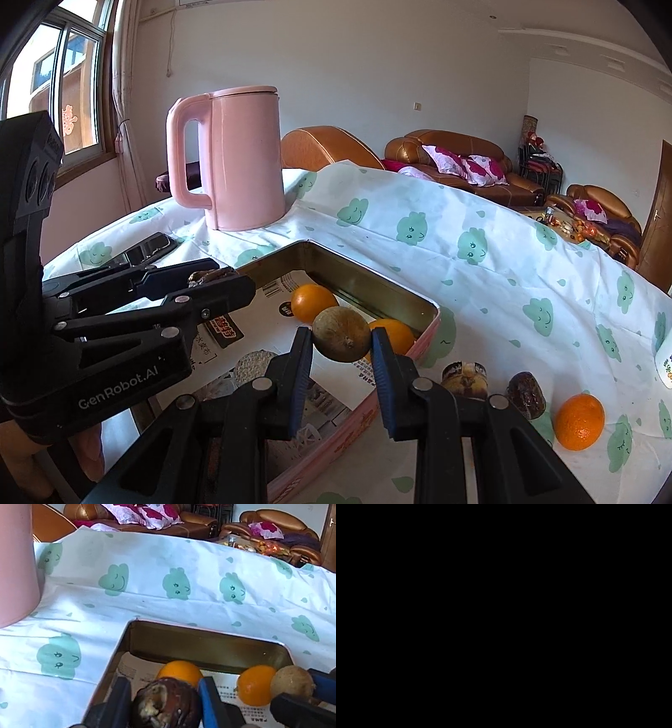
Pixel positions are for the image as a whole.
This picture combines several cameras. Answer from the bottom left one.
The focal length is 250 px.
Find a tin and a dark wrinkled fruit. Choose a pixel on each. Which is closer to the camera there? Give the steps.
Tin: pixel (204, 642), depth ~ 22.7 cm
Dark wrinkled fruit: pixel (163, 717), depth ~ 9.7 cm
Comparison: 9.7 < 22.7
Answer: dark wrinkled fruit
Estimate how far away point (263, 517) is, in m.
3.547
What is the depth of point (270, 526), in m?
3.263
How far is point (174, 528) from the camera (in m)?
2.763
